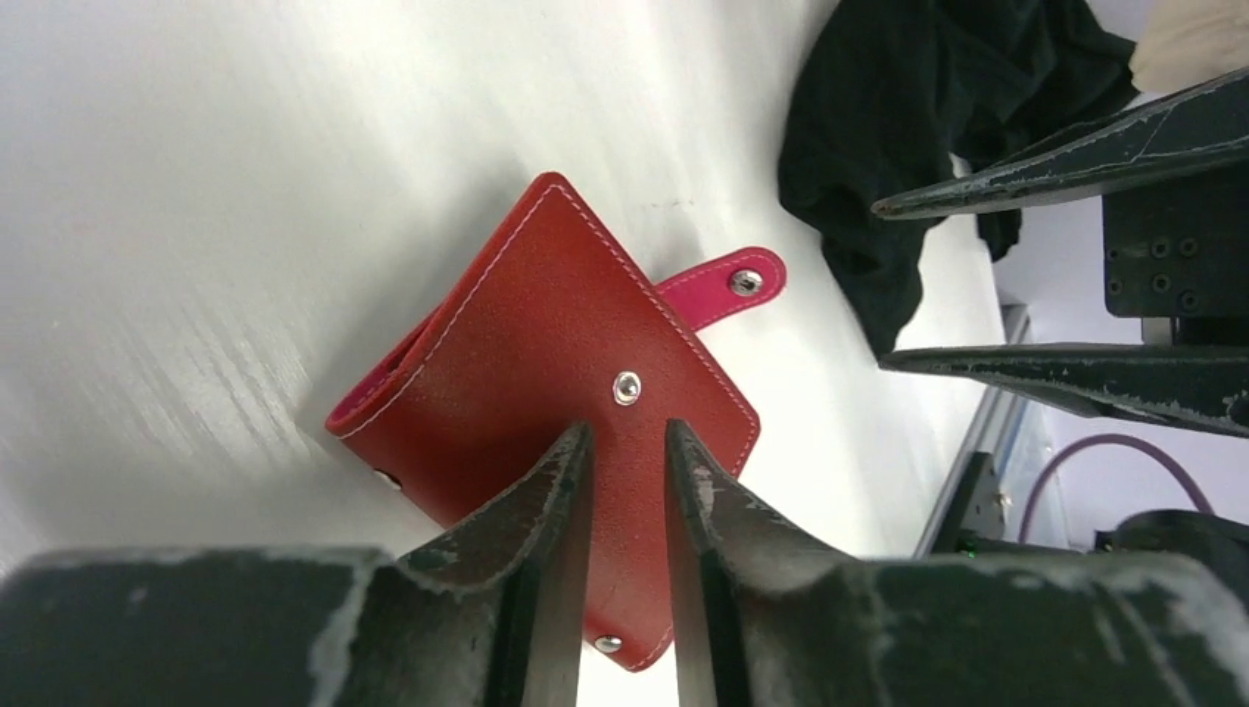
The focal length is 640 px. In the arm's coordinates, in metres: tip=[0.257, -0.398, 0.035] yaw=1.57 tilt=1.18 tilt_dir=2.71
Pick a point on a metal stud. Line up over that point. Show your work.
Metal stud: at (747, 280)
Going straight down, the gripper lands at: (603, 434)
Offset right in the picture ≈ 0.051 m
Offset up in the picture ≈ 0.045 m
Picture right, in the arm's axes = (cos(yaw), sin(yaw)) = (cos(1.57), sin(1.57)) = (0.001, 1.000)
Picture up, in the arm's axes = (-sin(yaw), cos(yaw)) = (-1.000, 0.001)
Move = offset right × picture right + offset up × picture up = 0.051 × (0.001, 1.000) + 0.045 × (-1.000, 0.001) = (-0.045, 0.051) m
Goal = tip + move = (0.257, -0.398) + (-0.045, 0.051) = (0.212, -0.347) m
Length of the move = √((-0.045)² + 0.051²) = 0.068 m
Lined up to begin with (within 0.02 m)? 0.068 ≥ 0.02, so no
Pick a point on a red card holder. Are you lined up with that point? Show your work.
Red card holder: at (553, 345)
Going straight down, the gripper lands at: (603, 434)
Offset right in the picture ≈ -0.017 m
Offset up in the picture ≈ 0.020 m
Picture right, in the arm's axes = (cos(yaw), sin(yaw)) = (cos(1.57), sin(1.57)) = (0.001, 1.000)
Picture up, in the arm's axes = (-sin(yaw), cos(yaw)) = (-1.000, 0.001)
Move = offset right × picture right + offset up × picture up = -0.017 × (0.001, 1.000) + 0.020 × (-1.000, 0.001) = (-0.020, -0.017) m
Goal = tip + move = (0.257, -0.398) + (-0.020, -0.017) = (0.237, -0.415) m
Length of the move = √((-0.020)² + (-0.017)²) = 0.026 m
Lined up (within 0.02 m)? 0.026 ≥ 0.02, so no
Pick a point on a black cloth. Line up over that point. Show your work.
Black cloth: at (938, 77)
Going straight down, the gripper lands at: (603, 434)
Offset right in the picture ≈ 0.209 m
Offset up in the picture ≈ 0.172 m
Picture right, in the arm's axes = (cos(yaw), sin(yaw)) = (cos(1.57), sin(1.57)) = (0.001, 1.000)
Picture up, in the arm's axes = (-sin(yaw), cos(yaw)) = (-1.000, 0.001)
Move = offset right × picture right + offset up × picture up = 0.209 × (0.001, 1.000) + 0.172 × (-1.000, 0.001) = (-0.172, 0.209) m
Goal = tip + move = (0.257, -0.398) + (-0.172, 0.209) = (0.085, -0.189) m
Length of the move = √((-0.172)² + 0.209²) = 0.271 m
Lined up to begin with (within 0.02 m)? 0.271 ≥ 0.02, so no
